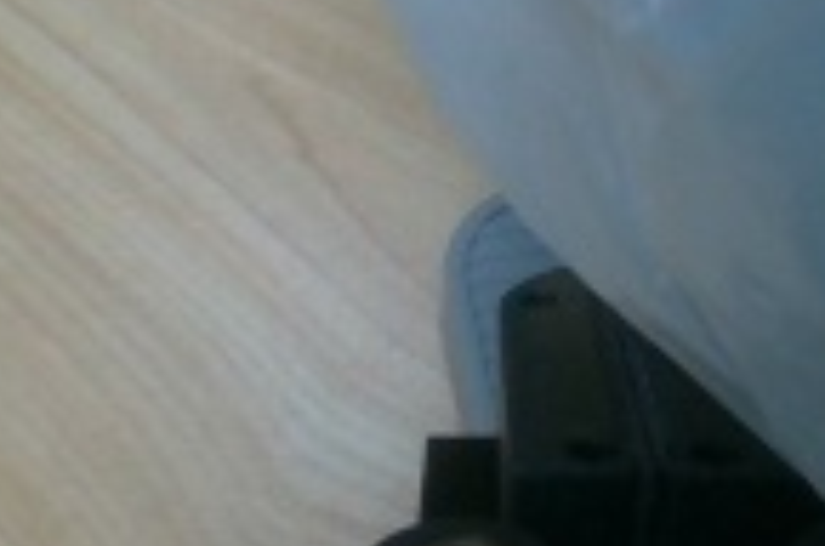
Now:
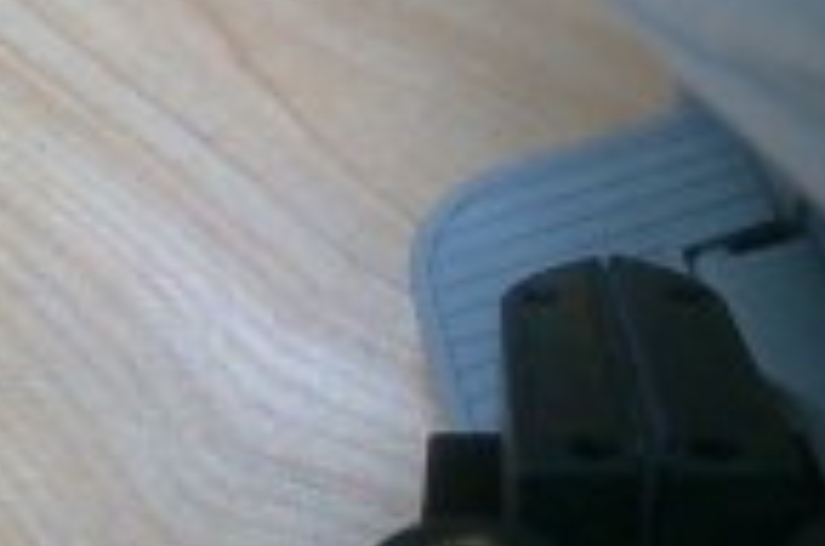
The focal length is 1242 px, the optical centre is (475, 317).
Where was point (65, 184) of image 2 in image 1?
[153, 262]
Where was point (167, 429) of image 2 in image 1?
[232, 479]
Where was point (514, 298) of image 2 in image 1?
on the gripper
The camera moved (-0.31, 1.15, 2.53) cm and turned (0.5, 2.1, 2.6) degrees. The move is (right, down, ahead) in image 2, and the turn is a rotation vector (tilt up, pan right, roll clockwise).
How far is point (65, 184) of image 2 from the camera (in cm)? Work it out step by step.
Same point in image 1: (153, 262)
Lens distortion: small
With the camera's turn undone = (153, 262) rotated by (-0.5, -2.1, -2.6) degrees = (102, 288)
Parallax in y = 288 - 184 = 104 px
Pixels from centre = 288 - 317 = -29 px
Depth = (focal length * move down - pixels from centre * move ahead) / parallax = (1242 * 1.15 - (-29) * 2.53) / 104 = (1428.3 - (-73.37)) / 104 = 1501.67 / 104 = 14.4 cm
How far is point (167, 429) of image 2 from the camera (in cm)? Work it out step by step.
Same point in image 1: (232, 479)
Lens distortion: small
With the camera's turn undone = (232, 479) rotated by (-0.5, -2.1, -2.6) degrees = (192, 503)
Parallax in y = 503 - 429 = 74 px
Pixels from centre = 503 - 317 = 186 px
Depth = (focal length * move down - pixels from centre * move ahead) / parallax = (1242 * 1.15 - 186 * 2.53) / 74 = (1428.3 - 470.58) / 74 = 957.72 / 74 = 12.9 cm
